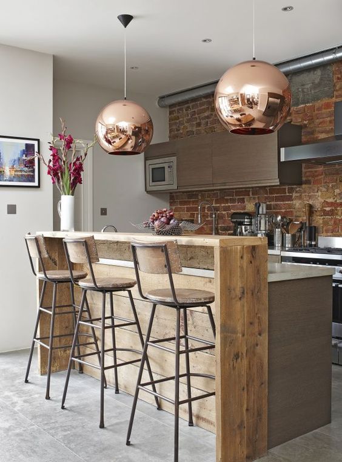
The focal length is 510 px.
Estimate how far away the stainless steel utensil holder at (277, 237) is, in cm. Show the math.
Edge pixels: (277, 228), (277, 249)
Real size ≈ 21.5 cm
Size in the image = 249 - 228 = 21 px
Distance from the camera = focal length · real size / size in the image = 510 · 21.5 / 21 = 522.1 cm
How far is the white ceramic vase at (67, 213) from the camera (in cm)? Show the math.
Edge pixels: (66, 195), (66, 231)
Real size ≈ 29.2 cm
Size in the image = 231 - 195 = 36 px
Distance from the camera = focal length · real size / size in the image = 510 · 29.2 / 36 = 413.7 cm
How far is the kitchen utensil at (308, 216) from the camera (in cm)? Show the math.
Edge pixels: (308, 203), (308, 226)
Real size ≈ 23.3 cm
Size in the image = 226 - 203 = 23 px
Distance from the camera = focal length · real size / size in the image = 510 · 23.3 / 23 = 516.7 cm
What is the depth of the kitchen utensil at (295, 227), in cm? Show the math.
Edge pixels: (288, 228), (301, 228)
Real size ≈ 13.7 cm
Size in the image = 301 - 288 = 13 px
Distance from the camera = focal length · real size / size in the image = 510 · 13.7 / 13 = 537.5 cm
